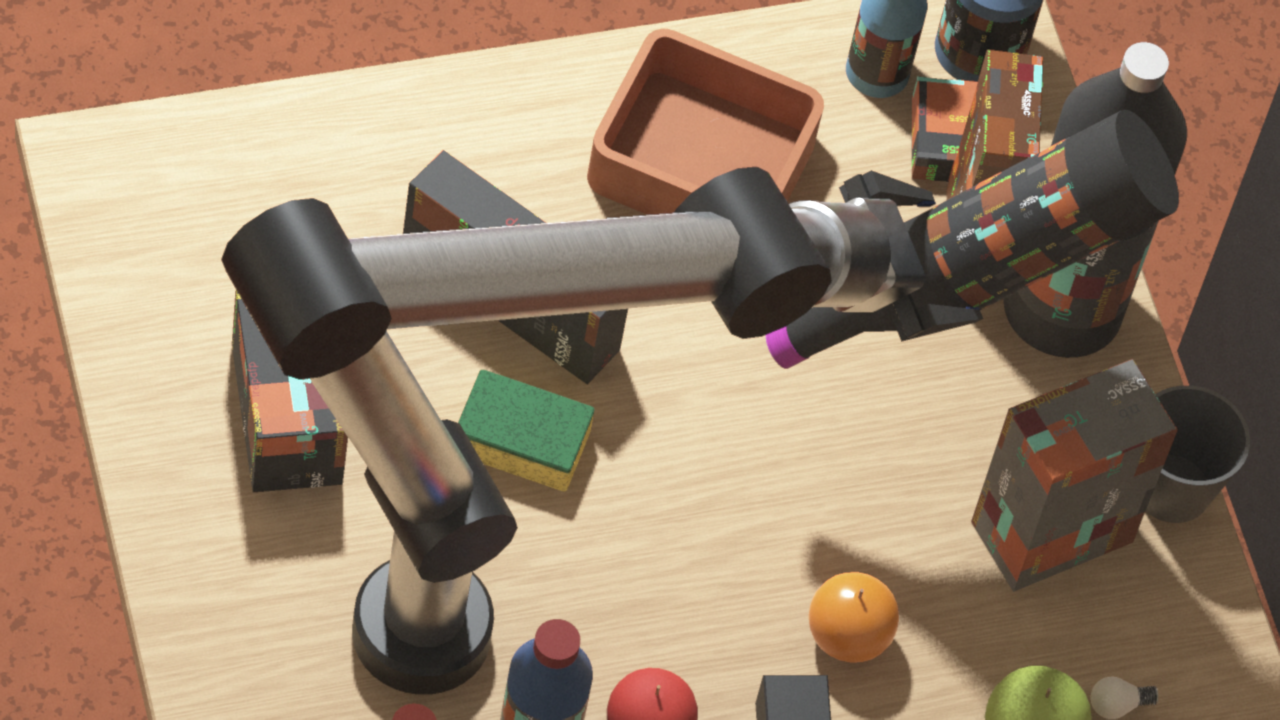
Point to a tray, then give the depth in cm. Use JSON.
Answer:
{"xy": [698, 124], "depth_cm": 361.8}

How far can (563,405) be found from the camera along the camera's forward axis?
3.44 meters

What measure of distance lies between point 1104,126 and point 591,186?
0.49 m

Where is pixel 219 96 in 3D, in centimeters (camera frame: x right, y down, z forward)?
(-30.6, -19.2, 358.9)

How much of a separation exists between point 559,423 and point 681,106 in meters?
0.31

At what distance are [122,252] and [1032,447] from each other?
2.213 feet

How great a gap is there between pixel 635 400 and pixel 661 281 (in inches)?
20.07

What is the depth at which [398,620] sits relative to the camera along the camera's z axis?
3.31 m

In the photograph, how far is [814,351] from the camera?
3358 millimetres

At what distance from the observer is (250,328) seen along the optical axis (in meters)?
3.40

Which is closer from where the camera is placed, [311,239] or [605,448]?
[311,239]

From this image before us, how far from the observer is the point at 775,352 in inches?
132.37

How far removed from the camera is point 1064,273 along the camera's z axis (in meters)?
3.46

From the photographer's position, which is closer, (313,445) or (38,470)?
(313,445)

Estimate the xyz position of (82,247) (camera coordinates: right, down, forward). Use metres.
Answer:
(-0.397, -0.080, 3.509)

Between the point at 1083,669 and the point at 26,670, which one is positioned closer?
the point at 1083,669

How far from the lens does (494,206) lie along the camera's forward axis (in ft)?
11.34

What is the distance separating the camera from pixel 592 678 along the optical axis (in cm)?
324.9

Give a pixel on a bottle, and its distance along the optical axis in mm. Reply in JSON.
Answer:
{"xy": [549, 676], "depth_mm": 3219}
